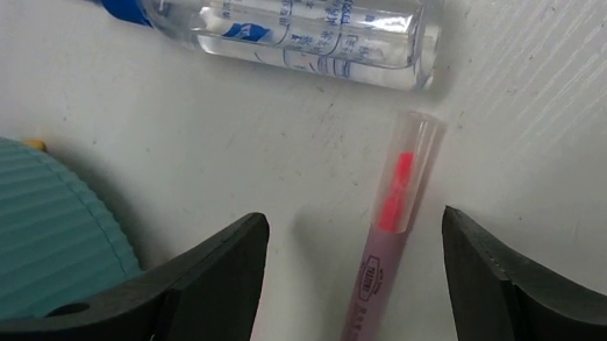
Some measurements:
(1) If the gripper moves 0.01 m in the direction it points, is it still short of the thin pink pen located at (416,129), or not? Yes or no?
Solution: Yes
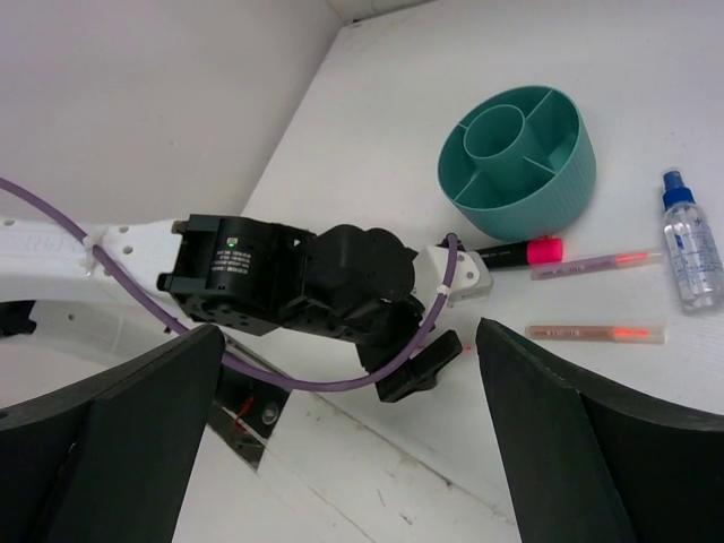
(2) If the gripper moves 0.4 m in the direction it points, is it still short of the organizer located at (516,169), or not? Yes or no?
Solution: No
